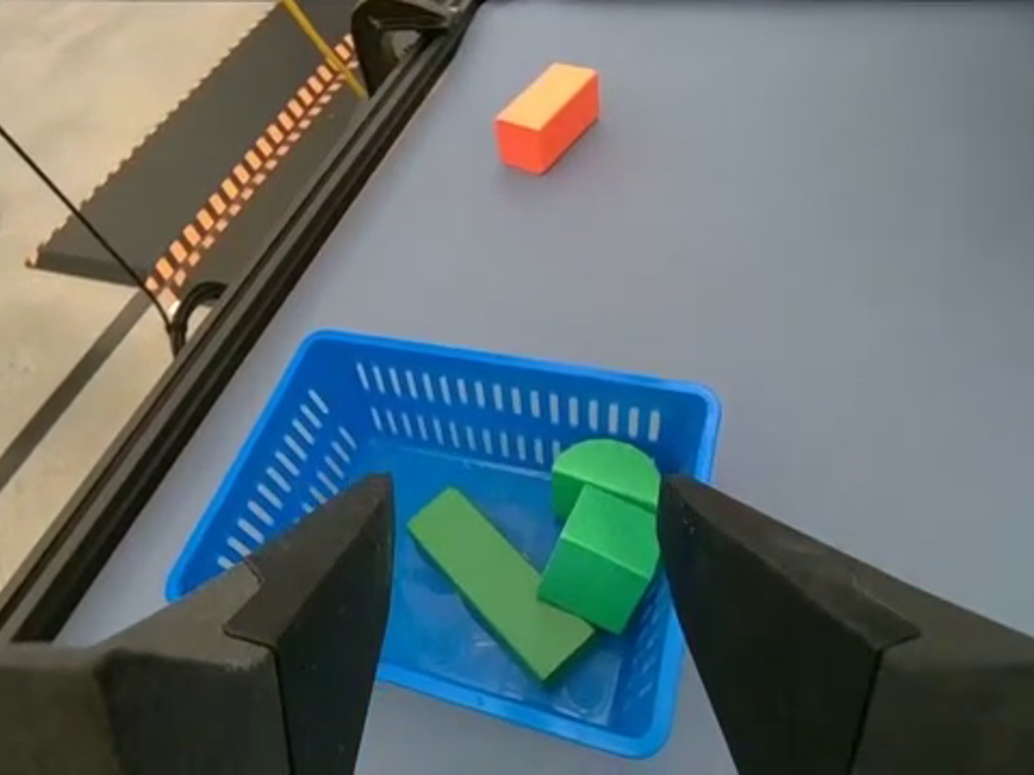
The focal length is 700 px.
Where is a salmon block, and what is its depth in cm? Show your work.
Location: (548, 117)
Opposite edges: (504, 161), (593, 71)
Apparent size = √((593 - 504)² + (161 - 71)²) = 127 px
Real size ≈ 7.0 cm
Depth = focal length × real size / apparent size = 700 × 7.0 / 127 = 38.6 cm
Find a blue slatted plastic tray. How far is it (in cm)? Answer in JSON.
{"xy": [451, 418], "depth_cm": 27.6}
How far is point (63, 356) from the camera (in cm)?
172.9
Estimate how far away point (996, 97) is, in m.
0.360
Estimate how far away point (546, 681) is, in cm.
22.4
